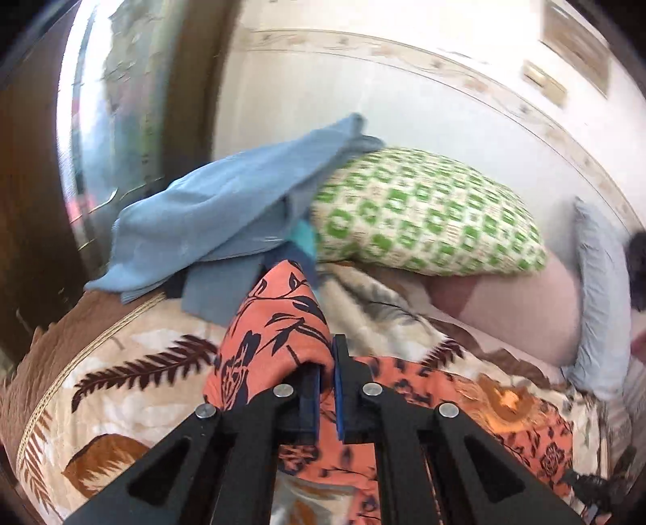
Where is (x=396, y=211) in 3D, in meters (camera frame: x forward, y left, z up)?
(0.400, -0.127, 0.114)

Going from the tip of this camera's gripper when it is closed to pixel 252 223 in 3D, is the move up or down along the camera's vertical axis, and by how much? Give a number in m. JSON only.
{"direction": "up", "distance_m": 0.107}

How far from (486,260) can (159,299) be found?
0.561 metres

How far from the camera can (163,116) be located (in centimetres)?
52.4

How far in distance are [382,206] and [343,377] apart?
0.368 metres

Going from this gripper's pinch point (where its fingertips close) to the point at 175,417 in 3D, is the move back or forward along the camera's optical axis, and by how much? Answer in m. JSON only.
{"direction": "forward", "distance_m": 0.076}

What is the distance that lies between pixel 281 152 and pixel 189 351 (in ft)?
1.081

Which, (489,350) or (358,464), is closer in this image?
(358,464)

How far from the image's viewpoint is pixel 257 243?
0.332 metres

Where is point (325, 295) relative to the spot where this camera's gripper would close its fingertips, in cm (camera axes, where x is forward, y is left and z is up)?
(25.8, -0.5, 0.7)

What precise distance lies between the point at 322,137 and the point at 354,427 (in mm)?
441

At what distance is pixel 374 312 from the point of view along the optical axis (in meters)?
0.382

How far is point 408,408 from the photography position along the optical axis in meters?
0.065

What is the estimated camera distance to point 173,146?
2.083 feet

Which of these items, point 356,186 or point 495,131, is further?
point 495,131

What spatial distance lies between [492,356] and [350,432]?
461 mm

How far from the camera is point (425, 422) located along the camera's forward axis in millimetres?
61

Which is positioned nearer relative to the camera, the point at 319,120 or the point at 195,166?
the point at 319,120

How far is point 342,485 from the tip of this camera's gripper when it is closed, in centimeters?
20.2

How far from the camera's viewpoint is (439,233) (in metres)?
0.388

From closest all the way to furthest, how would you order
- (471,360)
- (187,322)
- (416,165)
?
1. (187,322)
2. (471,360)
3. (416,165)

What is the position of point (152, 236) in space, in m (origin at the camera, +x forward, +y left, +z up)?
(0.290, 0.241, 0.059)

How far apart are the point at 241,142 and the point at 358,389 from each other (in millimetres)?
1024

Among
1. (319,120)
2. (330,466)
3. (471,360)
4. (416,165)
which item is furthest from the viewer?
(319,120)

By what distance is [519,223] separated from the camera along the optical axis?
1.241ft

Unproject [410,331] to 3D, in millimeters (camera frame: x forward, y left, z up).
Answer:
(358, -135, -82)

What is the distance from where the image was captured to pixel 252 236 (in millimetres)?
326
